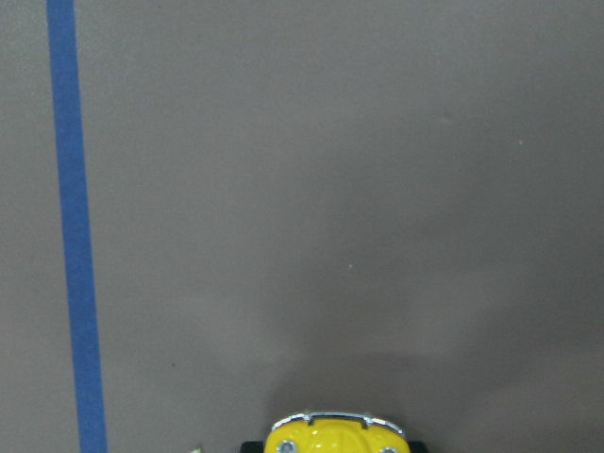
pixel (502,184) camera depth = 16.0 centimetres
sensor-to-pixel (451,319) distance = 16.0 centimetres
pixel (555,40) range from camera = 15.9 centimetres
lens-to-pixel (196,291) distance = 16.2 centimetres
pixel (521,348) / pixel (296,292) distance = 8.4 centimetres
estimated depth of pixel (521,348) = 16.0 centimetres
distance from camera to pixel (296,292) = 16.1 centimetres
